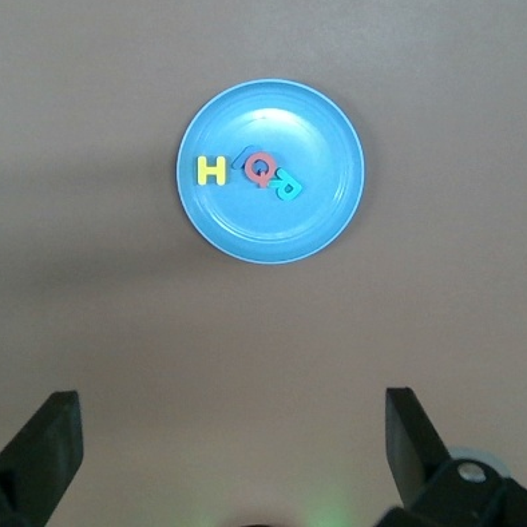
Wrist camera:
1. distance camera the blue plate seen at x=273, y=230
About 57.6 centimetres.
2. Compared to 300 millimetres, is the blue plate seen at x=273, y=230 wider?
no
